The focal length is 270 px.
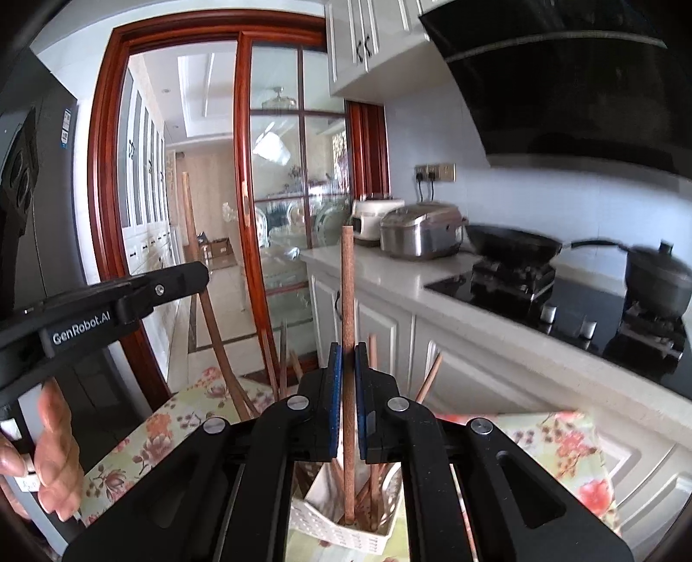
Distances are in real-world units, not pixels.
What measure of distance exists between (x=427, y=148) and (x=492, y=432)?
54.81 inches

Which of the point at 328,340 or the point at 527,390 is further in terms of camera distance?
the point at 328,340

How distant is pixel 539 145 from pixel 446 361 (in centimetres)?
74.4

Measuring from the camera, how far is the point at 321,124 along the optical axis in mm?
1346

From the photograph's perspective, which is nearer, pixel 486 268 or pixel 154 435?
pixel 154 435

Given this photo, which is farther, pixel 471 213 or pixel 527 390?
pixel 471 213

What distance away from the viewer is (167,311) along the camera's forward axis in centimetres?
214.7

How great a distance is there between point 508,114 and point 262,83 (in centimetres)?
123.7

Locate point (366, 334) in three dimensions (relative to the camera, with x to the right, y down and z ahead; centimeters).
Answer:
(6.9, 17.8, 95.8)

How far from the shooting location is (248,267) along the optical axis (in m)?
1.32

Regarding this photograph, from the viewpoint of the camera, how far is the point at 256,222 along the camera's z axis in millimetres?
1320

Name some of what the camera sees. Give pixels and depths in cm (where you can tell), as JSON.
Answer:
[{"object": "holder", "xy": [333, 534]}, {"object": "floral tablecloth", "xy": [143, 437], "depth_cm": 32.5}]

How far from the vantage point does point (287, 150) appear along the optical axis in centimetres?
130.5

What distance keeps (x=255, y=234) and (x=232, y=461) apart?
1.34 meters

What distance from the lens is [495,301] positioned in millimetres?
594

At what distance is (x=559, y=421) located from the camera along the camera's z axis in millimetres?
310

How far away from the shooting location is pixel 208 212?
503.2 centimetres

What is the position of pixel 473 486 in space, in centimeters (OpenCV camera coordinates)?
(3.3, 5.2, 4.9)
